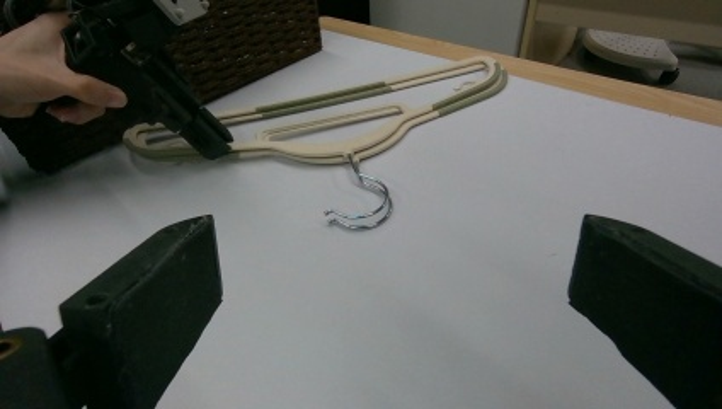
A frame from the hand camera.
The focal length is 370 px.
In terms of distance to the camera, which is greater: point x=705, y=282 or point x=227, y=140?
Answer: point x=227, y=140
Point x=428, y=34 and point x=222, y=162: which one is nearer to the camera?
Answer: point x=222, y=162
Between point x=651, y=271 and point x=695, y=50, what's the distance in cm?
Answer: 218.2
Tell me how far into the scene point x=695, y=50 sits, measured from the camera. (Unit: cm)
Answer: 160.2
Could you check if point x=414, y=261 is closer to the camera than 40 cm?
Answer: yes
How far from the camera would you say point x=651, y=271 is in cm?
Answer: 7.2
How far is point x=705, y=282 located from point x=227, y=140 in cm?
Answer: 34.9
